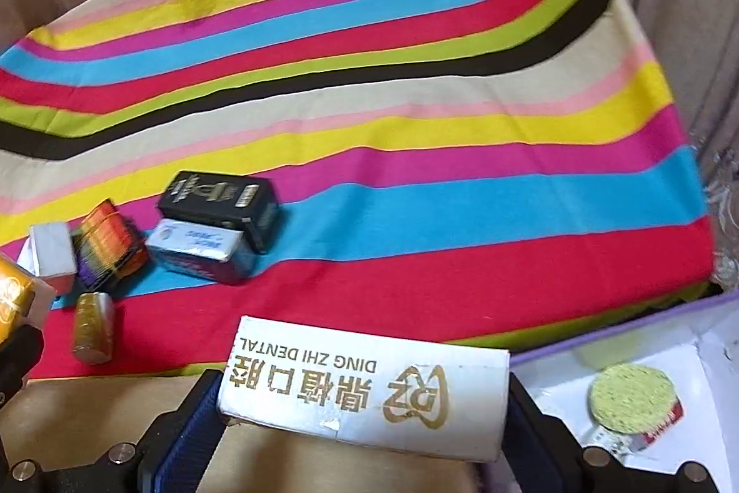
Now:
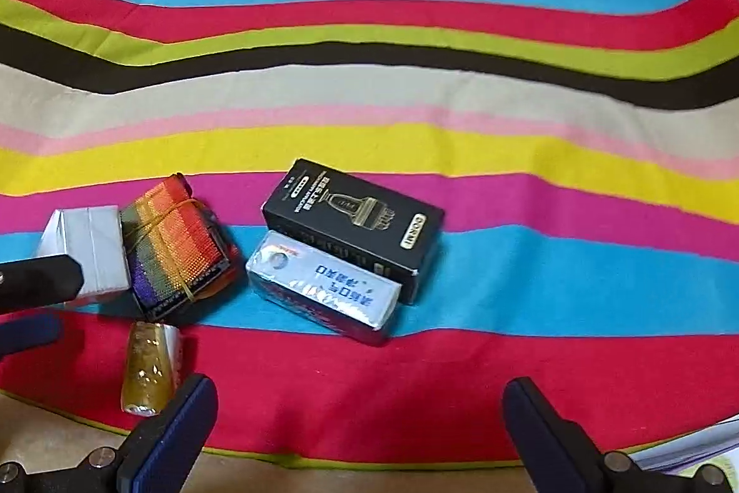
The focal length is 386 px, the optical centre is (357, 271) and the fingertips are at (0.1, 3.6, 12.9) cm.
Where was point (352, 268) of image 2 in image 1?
[210, 228]
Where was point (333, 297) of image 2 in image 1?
[197, 247]
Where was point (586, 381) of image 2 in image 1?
[418, 286]
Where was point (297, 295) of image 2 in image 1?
[176, 253]
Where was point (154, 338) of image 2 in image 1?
[92, 302]
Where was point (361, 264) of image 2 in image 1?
[216, 225]
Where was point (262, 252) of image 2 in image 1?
[156, 232]
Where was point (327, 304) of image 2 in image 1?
[194, 253]
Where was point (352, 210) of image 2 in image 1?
[209, 192]
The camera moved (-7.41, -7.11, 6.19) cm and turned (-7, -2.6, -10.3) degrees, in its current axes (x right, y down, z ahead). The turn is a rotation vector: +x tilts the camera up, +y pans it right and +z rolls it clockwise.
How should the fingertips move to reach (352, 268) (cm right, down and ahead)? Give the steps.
Match in image 1: (210, 228)
Lens distortion: small
Corrected for the turn = (210, 228) rotated by (7, 2.6, 10.3) degrees = (241, 156)
Parallax in y = 156 - 268 = -112 px
Pixels from centre = 156 - 271 = -115 px
Depth = (focal length * move down - pixels from centre * move ahead) / parallax = (386 * (-7.11) - (-115) * 6.19) / (-112) = (-2744.46 - (-711.85)) / (-112) = -2032.61 / (-112) = 18.1 cm
Right of the camera = (x - centre x) * depth / focal length = (352 - 357) * 18.1 / 386 = -0.2 cm
Down from the camera = (y - centre y) * depth / focal length = (268 - 271) * 18.1 / 386 = -0.1 cm
From the fingertips = (right, down, depth) - fingertips = (-0.2, -0.1, 18.1) - (0.1, 3.6, 12.9) = (-0.3, -3.7, 5.2) cm
Between the fingers? no
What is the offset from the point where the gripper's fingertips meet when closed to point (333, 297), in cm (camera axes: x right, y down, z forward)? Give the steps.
Match in image 1: (197, 247)
Lens distortion: small
Corrected for the turn = (197, 247) rotated by (7, 2.6, 10.3) degrees = (225, 173)
Parallax in y = 173 - 297 = -124 px
Pixels from centre = 173 - 271 = -98 px
Depth = (focal length * move down - pixels from centre * move ahead) / parallax = (386 * (-7.11) - (-98) * 6.19) / (-124) = (-2744.46 - (-606.62)) / (-124) = -2137.84 / (-124) = 17.2 cm
Right of the camera = (x - centre x) * depth / focal length = (333 - 357) * 17.2 / 386 = -1.1 cm
Down from the camera = (y - centre y) * depth / focal length = (297 - 271) * 17.2 / 386 = 1.2 cm
From the fingertips = (right, down, depth) - fingertips = (-1.1, 1.2, 17.2) - (0.1, 3.6, 12.9) = (-1.2, -2.4, 4.3) cm
Between the fingers? no
